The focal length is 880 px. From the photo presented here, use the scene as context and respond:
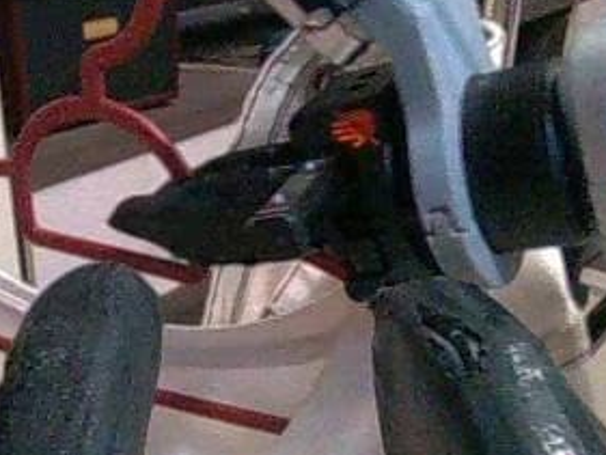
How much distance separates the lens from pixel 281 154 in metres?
0.233

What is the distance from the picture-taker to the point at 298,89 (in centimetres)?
48.9

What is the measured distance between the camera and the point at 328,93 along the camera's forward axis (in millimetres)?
241

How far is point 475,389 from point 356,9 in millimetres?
151

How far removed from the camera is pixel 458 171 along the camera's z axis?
21.5 centimetres

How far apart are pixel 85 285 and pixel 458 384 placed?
0.122ft

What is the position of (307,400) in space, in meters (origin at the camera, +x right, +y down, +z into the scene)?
(0.001, 0.061, 0.309)

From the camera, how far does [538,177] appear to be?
0.210 metres

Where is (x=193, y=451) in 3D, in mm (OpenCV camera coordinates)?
(-44, 89, 344)

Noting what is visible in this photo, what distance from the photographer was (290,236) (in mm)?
222

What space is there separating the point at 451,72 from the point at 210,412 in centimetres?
17.3

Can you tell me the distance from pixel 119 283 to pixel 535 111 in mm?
143

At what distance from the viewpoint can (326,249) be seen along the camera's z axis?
0.237 metres

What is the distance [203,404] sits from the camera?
0.332m

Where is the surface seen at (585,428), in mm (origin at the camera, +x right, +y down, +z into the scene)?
(22, 16, 71)

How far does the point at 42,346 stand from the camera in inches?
2.99
